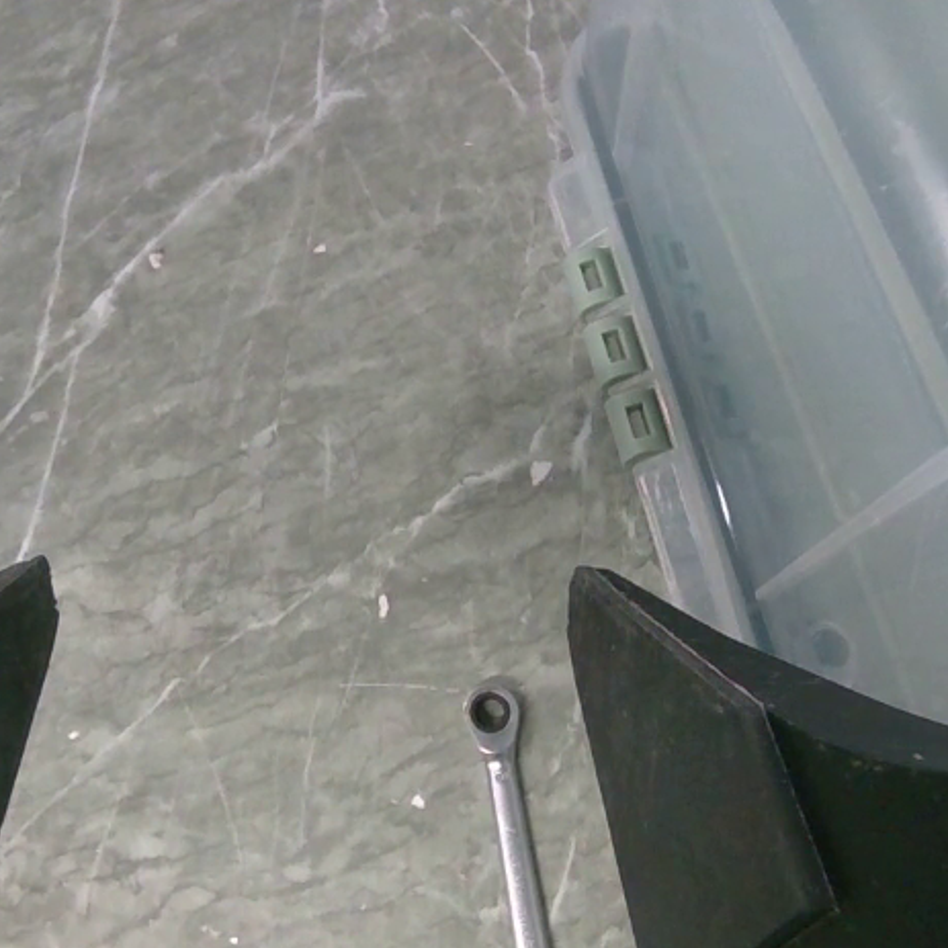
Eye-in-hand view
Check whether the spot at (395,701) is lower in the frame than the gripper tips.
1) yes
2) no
1)
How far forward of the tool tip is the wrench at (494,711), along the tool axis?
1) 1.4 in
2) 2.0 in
2)
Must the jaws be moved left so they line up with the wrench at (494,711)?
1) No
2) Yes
1)
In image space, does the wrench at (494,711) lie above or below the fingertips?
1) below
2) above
1)
